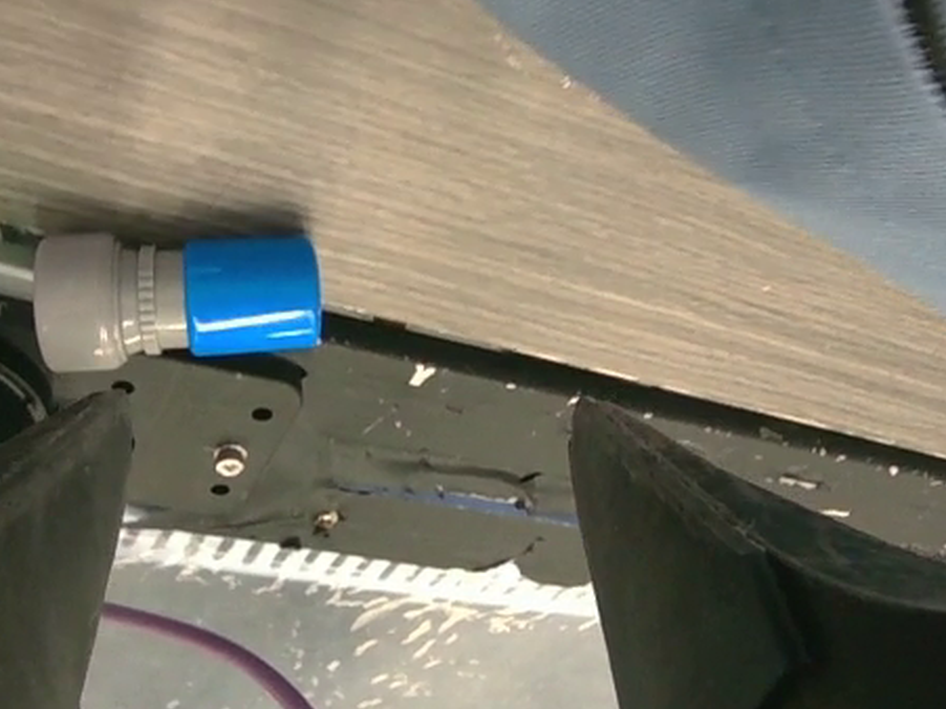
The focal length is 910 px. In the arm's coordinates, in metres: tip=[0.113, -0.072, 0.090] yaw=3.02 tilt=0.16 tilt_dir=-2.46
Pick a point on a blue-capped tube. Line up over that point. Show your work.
Blue-capped tube: pixel (177, 298)
Spot straight below the gripper: (307, 136)
Gap right in the picture: about -0.032 m
Gap up in the picture: about -0.027 m
Picture right, in the arm's axes = (cos(yaw), sin(yaw)) = (cos(3.02), sin(3.02)) = (-0.993, 0.121)
Picture up, in the arm's axes = (-sin(yaw), cos(yaw)) = (-0.121, -0.993)
Move = gap right * picture right + gap up * picture up = -0.032 * (-0.993, 0.121) + (-0.027) * (-0.121, -0.993) = (0.035, 0.023) m
New position = tip + move = (0.113, -0.072) + (0.035, 0.023) = (0.148, -0.049) m
Distance to move = sqrt(0.035^2 + 0.023^2) = 0.042 m
Lined up already (within 0.02 m)? 0.042 >= 0.02, so no
